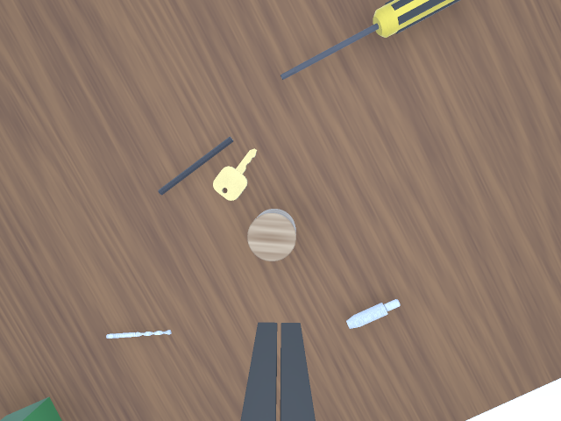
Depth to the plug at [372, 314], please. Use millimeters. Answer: 247 mm
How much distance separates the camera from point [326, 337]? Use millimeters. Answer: 259 mm
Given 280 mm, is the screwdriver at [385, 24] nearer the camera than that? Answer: yep
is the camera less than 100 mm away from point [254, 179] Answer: nope
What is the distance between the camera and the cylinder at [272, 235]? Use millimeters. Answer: 219 mm
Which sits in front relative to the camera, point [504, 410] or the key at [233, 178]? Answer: the key at [233, 178]
